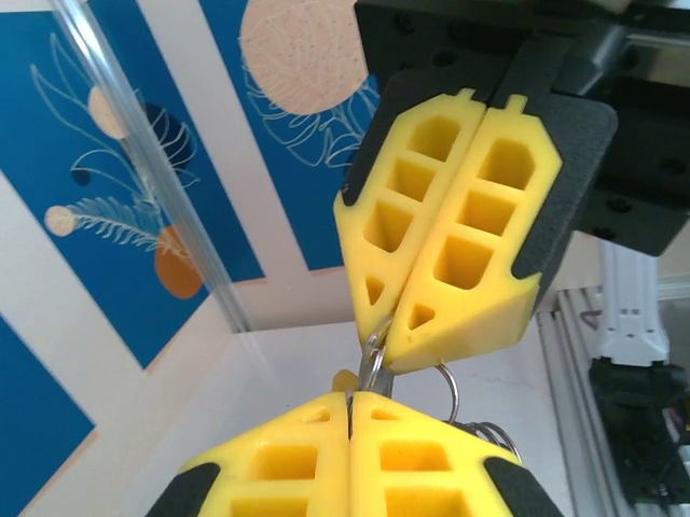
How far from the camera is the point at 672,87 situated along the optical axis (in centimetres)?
9.6

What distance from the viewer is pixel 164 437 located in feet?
2.668

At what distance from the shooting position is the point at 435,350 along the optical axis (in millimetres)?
92

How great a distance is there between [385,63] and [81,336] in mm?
752

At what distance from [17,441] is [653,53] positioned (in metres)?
0.789

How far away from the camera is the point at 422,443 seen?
0.072 metres

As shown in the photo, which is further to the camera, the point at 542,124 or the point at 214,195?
the point at 214,195

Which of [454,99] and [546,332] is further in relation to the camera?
[546,332]

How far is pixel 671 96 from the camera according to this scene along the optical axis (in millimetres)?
98

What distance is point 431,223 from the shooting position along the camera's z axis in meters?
0.094

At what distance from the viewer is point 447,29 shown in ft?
0.349

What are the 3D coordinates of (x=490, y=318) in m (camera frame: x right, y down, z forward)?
(0.030, 0.012, 0.087)

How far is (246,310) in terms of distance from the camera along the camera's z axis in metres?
1.064

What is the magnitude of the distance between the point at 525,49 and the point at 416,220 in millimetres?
45

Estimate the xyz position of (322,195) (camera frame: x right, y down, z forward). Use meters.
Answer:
(-0.045, -0.124, 0.842)

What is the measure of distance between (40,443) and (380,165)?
0.751m

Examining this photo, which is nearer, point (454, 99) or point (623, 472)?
point (454, 99)
